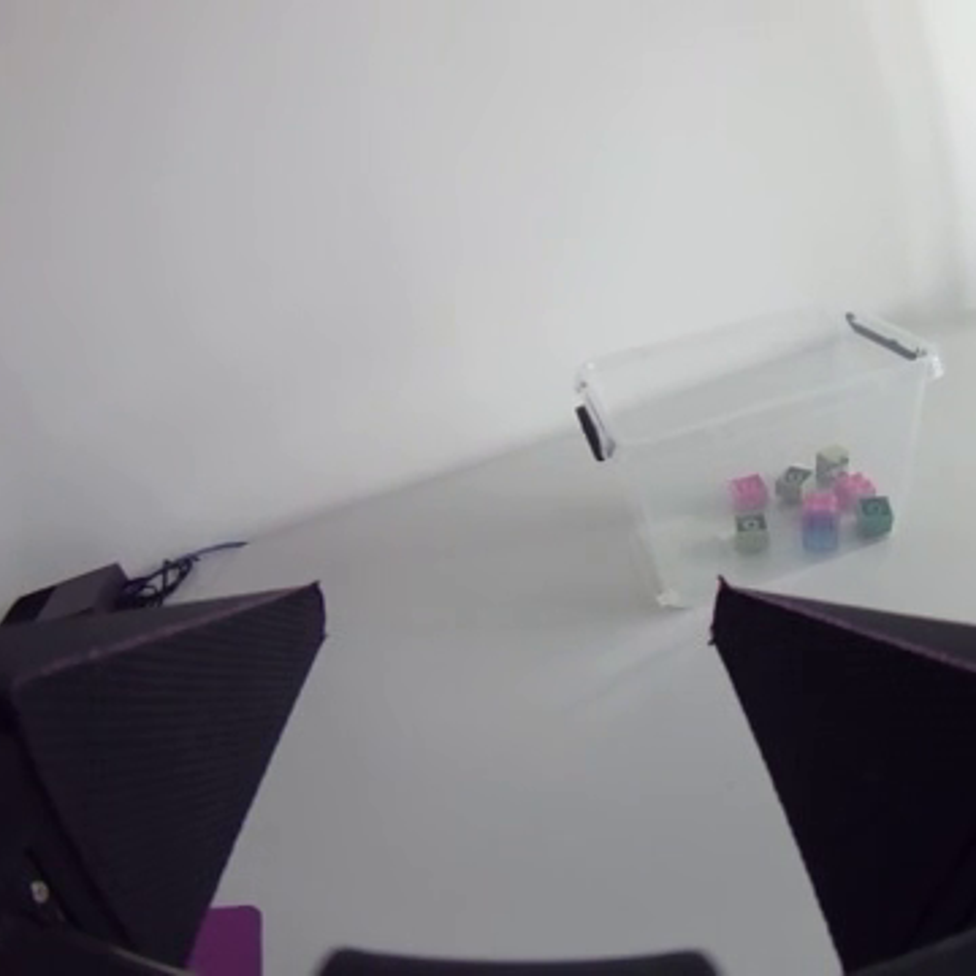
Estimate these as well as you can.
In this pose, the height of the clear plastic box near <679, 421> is 17.9 cm.
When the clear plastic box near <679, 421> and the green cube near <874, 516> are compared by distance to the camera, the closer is the green cube.
